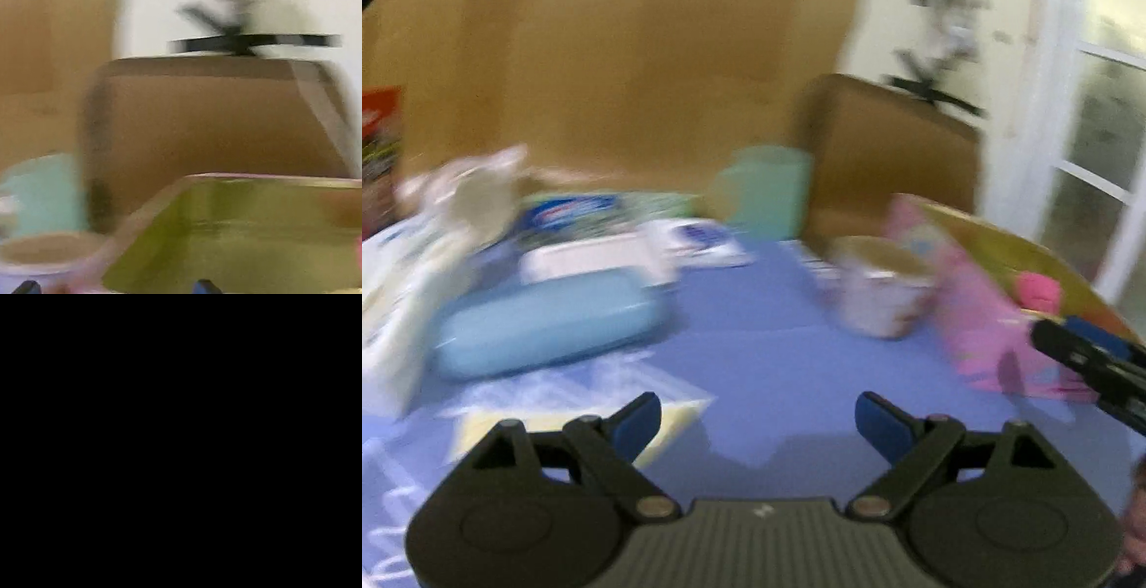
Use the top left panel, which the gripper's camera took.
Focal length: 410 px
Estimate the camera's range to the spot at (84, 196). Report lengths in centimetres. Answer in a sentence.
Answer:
The spot at (84, 196) has a depth from the camera of 46.5 centimetres.
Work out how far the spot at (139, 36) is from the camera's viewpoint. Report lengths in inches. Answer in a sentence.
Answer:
Relative to the camera, the spot at (139, 36) sits at a depth of 18.7 inches.
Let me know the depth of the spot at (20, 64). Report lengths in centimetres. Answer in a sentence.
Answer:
Measured from the camera, the spot at (20, 64) is 46.1 centimetres away.
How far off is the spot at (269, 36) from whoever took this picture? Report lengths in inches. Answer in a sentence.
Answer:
The spot at (269, 36) lies at roughly 18.7 inches from the camera.
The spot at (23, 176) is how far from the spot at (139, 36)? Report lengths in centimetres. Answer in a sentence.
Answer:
The spot at (23, 176) lies at a distance from the spot at (139, 36) of about 21.2 centimetres.
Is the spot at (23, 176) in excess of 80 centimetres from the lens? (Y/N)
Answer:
N
